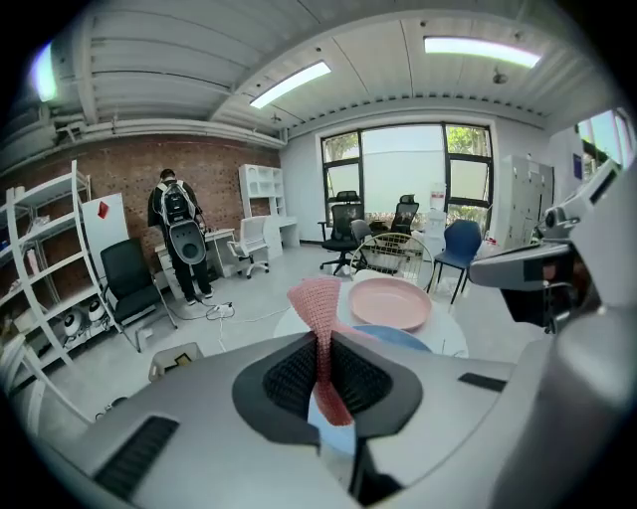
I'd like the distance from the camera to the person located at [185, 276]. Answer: Roughly 1.402 m.
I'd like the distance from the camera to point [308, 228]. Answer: Roughly 3.609 m.
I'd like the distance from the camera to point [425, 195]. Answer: Roughly 2.419 m.
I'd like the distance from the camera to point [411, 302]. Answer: Roughly 0.430 m.
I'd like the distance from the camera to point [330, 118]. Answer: Roughly 2.376 m.
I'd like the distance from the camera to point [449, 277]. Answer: Roughly 1.737 m.
